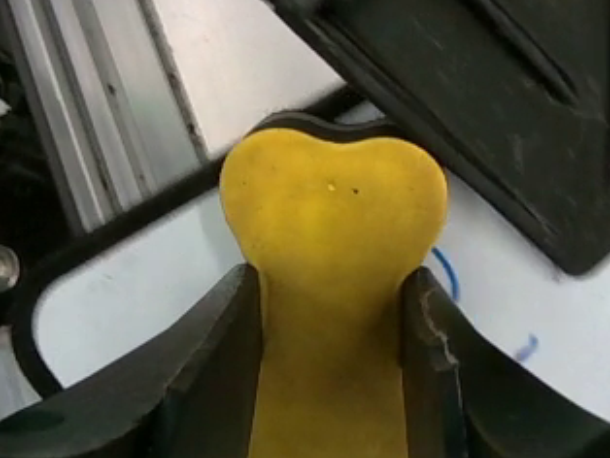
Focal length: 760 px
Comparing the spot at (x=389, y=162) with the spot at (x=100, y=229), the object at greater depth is the spot at (x=100, y=229).
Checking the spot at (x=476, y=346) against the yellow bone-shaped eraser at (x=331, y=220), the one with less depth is the spot at (x=476, y=346).
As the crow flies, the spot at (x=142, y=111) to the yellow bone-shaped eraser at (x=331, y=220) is 0.218 m.
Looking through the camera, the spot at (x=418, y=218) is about 0.129 m away.
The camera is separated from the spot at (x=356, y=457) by 0.149 m.
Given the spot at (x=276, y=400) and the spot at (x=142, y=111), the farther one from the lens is the spot at (x=142, y=111).
